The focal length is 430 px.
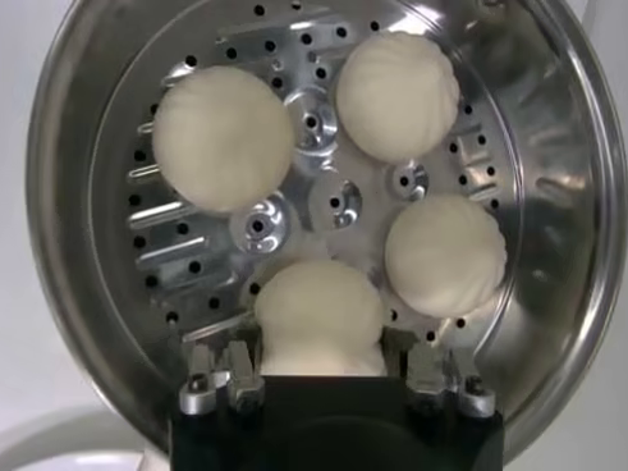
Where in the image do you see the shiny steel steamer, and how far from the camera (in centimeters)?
(554, 245), 27.1 centimeters

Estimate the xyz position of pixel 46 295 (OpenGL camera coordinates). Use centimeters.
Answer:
(-10.2, -2.3, -15.7)

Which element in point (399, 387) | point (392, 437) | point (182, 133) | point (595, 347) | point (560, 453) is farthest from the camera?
point (560, 453)

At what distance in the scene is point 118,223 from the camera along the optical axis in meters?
0.224

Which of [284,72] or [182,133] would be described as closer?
[182,133]

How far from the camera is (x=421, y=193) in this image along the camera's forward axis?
0.927ft

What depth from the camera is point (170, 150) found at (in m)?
0.210

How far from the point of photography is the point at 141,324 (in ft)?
0.723

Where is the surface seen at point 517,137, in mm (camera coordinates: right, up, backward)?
(138, 66, -291)

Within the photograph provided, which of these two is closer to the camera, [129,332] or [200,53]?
[129,332]

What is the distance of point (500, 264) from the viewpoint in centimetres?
25.1

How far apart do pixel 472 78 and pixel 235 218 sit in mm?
190

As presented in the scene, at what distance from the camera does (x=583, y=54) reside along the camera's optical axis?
0.238 metres

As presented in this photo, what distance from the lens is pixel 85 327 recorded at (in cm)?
16.4

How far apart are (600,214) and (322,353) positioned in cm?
17.4

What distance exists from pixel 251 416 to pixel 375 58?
198 millimetres

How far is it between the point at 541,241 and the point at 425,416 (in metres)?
0.184

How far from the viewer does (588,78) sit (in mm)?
240
